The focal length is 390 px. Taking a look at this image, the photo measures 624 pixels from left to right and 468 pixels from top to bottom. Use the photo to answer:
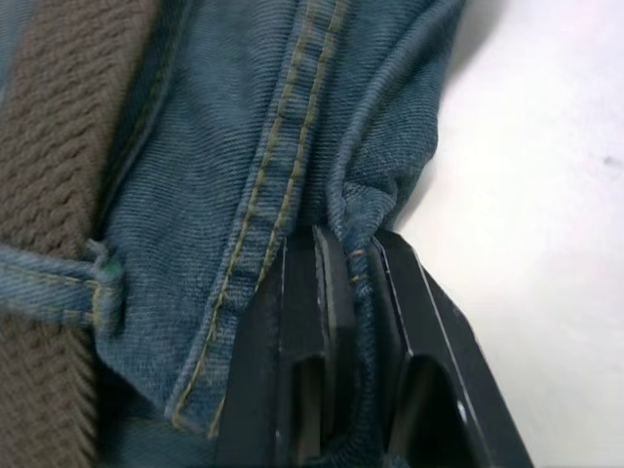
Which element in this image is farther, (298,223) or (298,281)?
(298,223)

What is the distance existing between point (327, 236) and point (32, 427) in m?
0.080

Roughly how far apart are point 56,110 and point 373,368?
101 millimetres

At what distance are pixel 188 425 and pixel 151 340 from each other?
1.9 cm

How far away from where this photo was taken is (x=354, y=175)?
0.312 ft

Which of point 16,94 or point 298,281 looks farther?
point 16,94

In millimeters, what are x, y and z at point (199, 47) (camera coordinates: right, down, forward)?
(-33, -54, 111)

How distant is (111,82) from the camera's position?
102 millimetres

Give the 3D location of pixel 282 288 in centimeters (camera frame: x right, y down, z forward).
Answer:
(-0.5, 0.9, 6.7)

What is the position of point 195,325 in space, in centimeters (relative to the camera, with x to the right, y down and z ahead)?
(-2.5, 2.0, 8.3)

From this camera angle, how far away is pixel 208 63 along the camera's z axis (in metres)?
0.108

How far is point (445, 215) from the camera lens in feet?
0.377

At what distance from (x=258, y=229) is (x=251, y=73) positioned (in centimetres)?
4.2

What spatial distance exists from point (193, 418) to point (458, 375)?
2.07 inches

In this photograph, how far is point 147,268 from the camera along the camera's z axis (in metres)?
0.090

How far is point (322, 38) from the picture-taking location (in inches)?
3.72

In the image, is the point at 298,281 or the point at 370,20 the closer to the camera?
the point at 298,281

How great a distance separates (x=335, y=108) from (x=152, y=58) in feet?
0.183

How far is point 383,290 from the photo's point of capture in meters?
0.067

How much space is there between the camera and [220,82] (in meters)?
0.103

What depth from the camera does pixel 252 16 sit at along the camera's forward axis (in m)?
0.102
